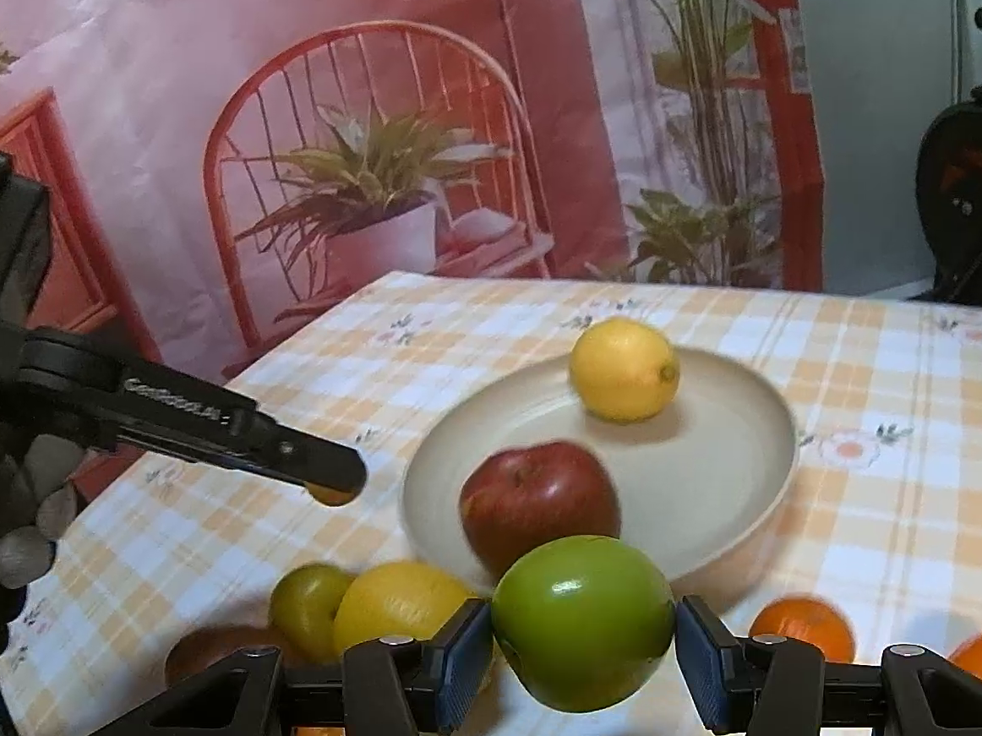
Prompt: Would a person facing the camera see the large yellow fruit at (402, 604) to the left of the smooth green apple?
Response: no

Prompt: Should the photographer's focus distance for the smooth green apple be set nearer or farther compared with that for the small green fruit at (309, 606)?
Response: nearer

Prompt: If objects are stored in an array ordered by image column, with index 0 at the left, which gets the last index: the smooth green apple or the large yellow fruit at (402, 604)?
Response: the smooth green apple

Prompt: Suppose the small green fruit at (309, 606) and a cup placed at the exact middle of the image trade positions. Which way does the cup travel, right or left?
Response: left

